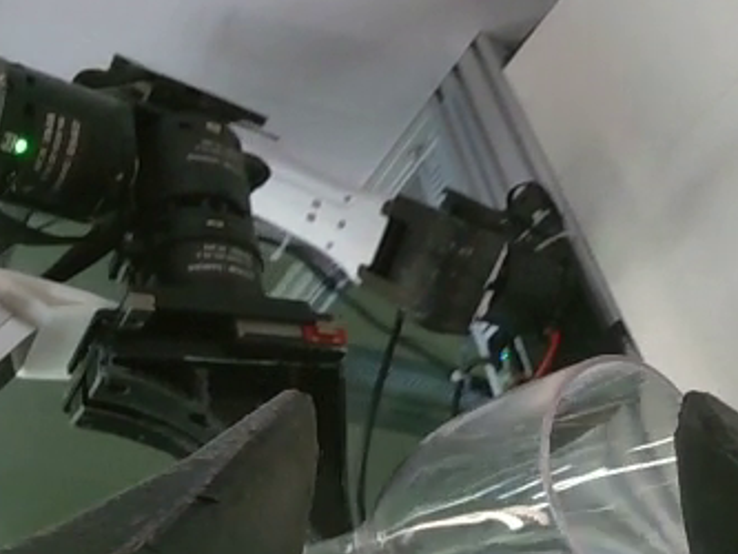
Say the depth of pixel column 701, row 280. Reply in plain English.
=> From the viewpoint of this photo, pixel column 701, row 280 is 0.521 m away.
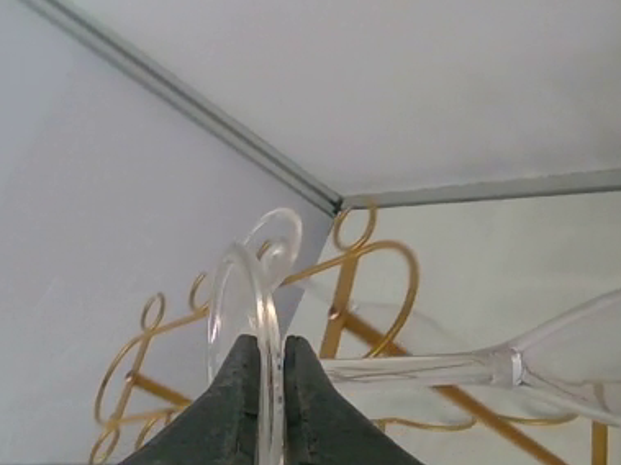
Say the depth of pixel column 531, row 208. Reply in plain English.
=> From the viewpoint of this photo, pixel column 531, row 208 is 0.735 m away.
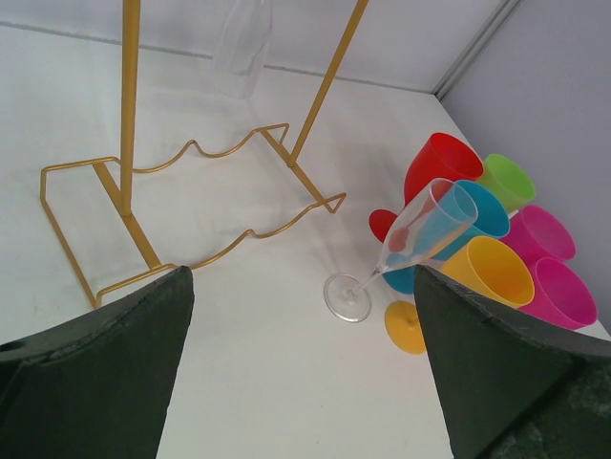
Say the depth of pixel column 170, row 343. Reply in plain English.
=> From the viewpoint of this photo, pixel column 170, row 343 is 0.124 m away.
